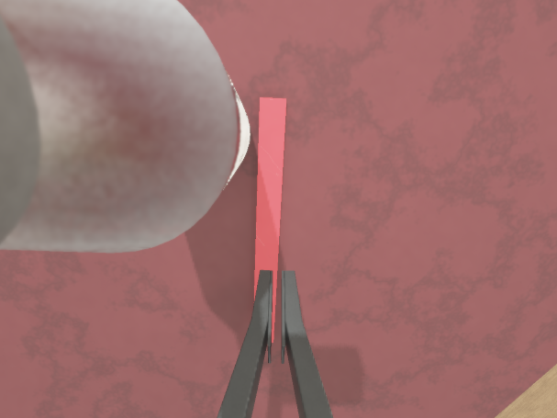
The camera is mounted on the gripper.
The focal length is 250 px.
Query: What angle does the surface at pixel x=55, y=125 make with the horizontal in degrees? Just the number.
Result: 63
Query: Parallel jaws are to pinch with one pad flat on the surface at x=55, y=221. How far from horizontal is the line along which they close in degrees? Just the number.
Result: 27
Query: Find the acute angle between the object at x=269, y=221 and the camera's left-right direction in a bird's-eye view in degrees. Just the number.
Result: 87
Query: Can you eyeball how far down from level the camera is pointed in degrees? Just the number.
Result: 73
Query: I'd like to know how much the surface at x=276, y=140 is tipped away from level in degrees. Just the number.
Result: 0
